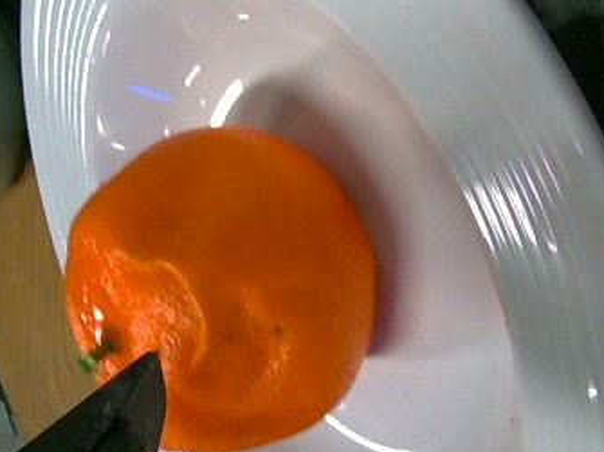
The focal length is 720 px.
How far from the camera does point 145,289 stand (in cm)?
14.2

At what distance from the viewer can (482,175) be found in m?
0.101

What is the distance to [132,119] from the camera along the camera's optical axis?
0.211m

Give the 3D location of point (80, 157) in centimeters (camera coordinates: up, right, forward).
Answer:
(2.1, -6.8, 23.2)

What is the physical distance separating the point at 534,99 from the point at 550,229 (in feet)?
0.059

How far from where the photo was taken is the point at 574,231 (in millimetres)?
91

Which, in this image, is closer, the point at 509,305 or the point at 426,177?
the point at 509,305

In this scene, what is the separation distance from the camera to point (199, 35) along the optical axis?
7.10 inches

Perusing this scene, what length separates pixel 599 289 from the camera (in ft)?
0.299

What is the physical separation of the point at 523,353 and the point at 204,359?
0.196ft

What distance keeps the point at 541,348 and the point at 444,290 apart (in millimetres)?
47

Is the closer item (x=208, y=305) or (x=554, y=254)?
(x=554, y=254)

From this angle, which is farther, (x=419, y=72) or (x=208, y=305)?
(x=208, y=305)

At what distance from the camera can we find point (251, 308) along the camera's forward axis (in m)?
0.138

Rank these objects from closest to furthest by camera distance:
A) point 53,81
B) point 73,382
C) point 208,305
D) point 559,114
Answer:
point 559,114 < point 208,305 < point 53,81 < point 73,382

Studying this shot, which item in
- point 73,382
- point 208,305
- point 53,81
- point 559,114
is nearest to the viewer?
point 559,114

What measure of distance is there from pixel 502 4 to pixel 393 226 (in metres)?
0.076

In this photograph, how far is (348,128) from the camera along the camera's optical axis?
158 mm

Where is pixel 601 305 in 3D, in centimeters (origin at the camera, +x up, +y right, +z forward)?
(-1.1, 4.0, 9.2)

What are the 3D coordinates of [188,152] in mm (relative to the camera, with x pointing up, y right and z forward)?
(16, -24, 157)

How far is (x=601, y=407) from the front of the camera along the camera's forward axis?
99mm

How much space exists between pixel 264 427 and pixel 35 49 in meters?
0.141
